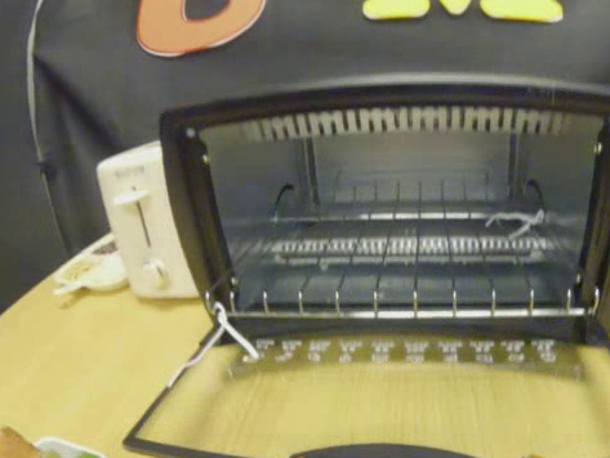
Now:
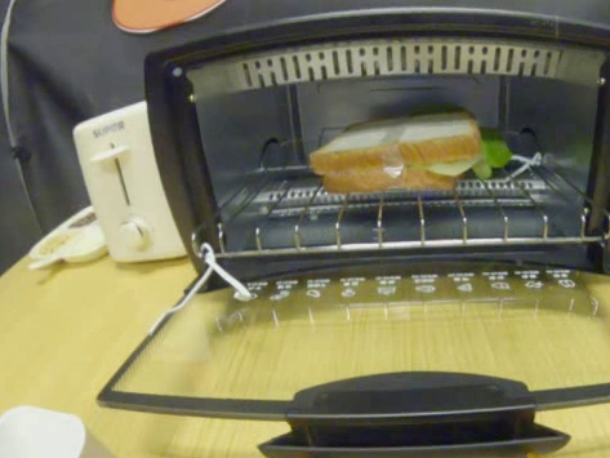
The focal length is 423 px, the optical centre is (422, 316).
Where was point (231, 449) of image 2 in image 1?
out of view
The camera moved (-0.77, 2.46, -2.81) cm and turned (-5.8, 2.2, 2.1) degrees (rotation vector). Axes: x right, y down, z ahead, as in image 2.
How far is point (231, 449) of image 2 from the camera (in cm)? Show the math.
Match in image 1: out of view, so can't triangulate
Depth by eye ≈ 17.7 cm
